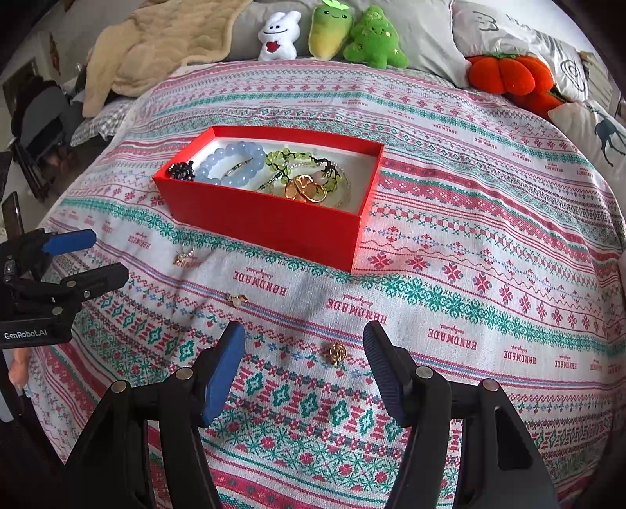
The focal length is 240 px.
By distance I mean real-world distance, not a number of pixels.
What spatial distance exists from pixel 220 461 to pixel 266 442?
0.03m

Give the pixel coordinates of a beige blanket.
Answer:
[157, 51]

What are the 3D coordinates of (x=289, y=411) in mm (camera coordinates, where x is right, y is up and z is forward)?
(-10, -83, 118)

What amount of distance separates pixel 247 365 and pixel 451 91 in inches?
20.43

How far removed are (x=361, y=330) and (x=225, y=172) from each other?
172 millimetres

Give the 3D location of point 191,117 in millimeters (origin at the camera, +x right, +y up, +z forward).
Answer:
(-191, 244, 311)

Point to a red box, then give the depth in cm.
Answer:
(270, 222), 16.0 cm

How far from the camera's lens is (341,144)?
18.7 centimetres

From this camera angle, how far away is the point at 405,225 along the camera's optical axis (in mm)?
193

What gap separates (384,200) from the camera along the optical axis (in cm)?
21.4

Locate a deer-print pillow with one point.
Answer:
[599, 136]

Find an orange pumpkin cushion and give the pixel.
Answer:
(509, 74)

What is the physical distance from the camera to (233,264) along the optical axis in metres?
0.18

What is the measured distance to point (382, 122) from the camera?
0.901 feet

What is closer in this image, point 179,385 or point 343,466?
point 179,385

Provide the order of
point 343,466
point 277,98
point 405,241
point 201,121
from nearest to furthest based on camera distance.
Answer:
point 343,466 → point 405,241 → point 201,121 → point 277,98

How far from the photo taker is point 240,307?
165 mm

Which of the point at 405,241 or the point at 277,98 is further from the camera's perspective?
the point at 277,98

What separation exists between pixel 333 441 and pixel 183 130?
435 millimetres

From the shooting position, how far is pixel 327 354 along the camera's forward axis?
0.14 metres

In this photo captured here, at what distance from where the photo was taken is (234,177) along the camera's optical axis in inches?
7.30
